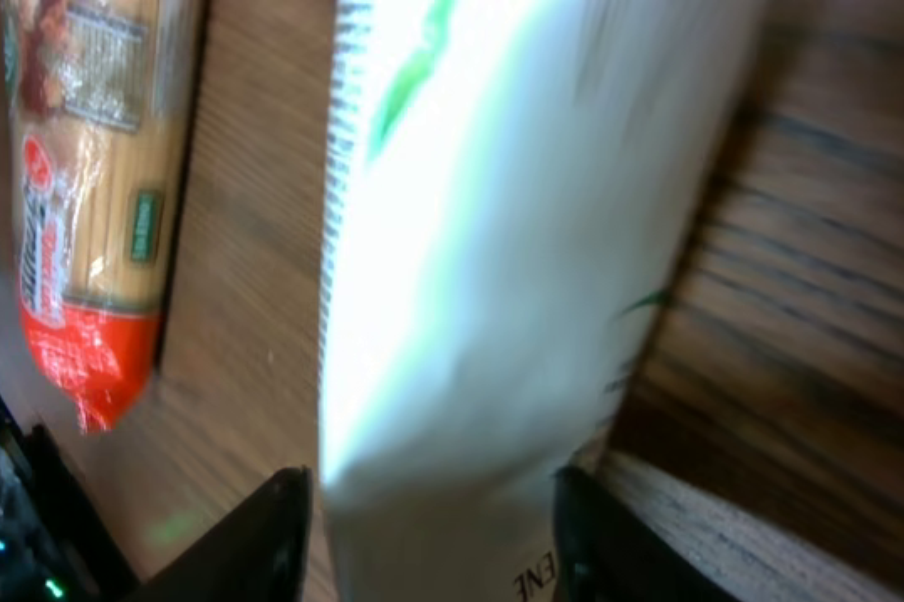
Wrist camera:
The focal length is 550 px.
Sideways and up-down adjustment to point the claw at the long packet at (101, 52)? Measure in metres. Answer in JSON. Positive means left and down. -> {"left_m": 0.095, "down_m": -0.071}
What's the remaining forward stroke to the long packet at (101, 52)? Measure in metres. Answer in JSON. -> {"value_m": 0.099}
